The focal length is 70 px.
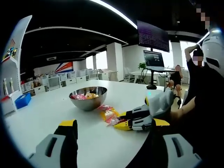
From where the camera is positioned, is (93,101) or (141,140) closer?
(141,140)

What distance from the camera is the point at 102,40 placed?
374.4 cm

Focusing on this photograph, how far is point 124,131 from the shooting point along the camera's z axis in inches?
8.12

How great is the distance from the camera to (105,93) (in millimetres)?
324

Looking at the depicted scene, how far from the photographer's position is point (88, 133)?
199 millimetres

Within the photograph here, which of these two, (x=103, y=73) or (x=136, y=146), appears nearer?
(x=136, y=146)

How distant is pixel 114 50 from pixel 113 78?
173.0cm

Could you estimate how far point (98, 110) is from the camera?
34.5cm

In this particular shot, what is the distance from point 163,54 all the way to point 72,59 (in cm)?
744.1

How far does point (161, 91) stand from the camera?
16.4 centimetres

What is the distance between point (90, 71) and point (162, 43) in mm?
2483

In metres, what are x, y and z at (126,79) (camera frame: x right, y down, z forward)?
(0.752, -0.390, 4.798)

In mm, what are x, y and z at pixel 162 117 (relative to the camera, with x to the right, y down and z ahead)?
(138, 95, 165)

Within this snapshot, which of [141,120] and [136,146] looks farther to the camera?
[141,120]

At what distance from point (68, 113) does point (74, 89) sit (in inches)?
19.49

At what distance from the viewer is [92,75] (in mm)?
2780

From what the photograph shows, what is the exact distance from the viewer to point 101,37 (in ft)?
10.908
